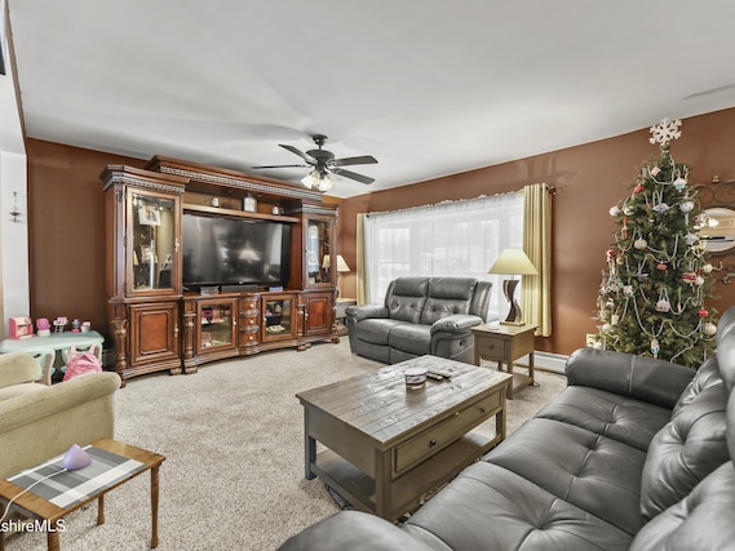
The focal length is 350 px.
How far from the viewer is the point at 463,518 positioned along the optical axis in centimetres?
104

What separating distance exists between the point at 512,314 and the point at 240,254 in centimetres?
348

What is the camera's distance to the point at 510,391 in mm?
3178

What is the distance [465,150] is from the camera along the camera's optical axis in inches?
156

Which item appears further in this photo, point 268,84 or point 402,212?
point 402,212

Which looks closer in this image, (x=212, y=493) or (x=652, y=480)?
(x=652, y=480)

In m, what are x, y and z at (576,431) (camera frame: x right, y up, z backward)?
(0.95, -0.71, -1.54)

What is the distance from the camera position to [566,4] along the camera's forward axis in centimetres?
175

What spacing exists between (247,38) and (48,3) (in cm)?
95

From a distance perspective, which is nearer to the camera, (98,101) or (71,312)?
(98,101)

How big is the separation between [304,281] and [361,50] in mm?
3400

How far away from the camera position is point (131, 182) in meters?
3.66

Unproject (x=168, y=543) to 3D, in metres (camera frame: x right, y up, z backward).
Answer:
(-0.86, -1.17, -1.55)

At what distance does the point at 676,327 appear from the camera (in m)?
2.62

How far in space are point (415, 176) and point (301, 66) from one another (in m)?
2.98

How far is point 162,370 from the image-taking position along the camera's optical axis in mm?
3962

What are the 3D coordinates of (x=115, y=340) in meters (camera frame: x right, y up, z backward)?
(-2.56, -0.66, -3.67)

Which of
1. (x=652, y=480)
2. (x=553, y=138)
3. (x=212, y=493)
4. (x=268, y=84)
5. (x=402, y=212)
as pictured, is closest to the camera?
(x=652, y=480)

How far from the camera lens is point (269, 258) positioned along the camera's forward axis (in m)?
5.04

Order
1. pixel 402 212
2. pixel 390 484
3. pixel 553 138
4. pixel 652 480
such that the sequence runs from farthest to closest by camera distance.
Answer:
pixel 402 212 → pixel 553 138 → pixel 390 484 → pixel 652 480

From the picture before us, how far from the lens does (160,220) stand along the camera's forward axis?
396 centimetres

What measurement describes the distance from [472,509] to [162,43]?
2.84 metres

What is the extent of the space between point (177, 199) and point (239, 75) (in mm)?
2017
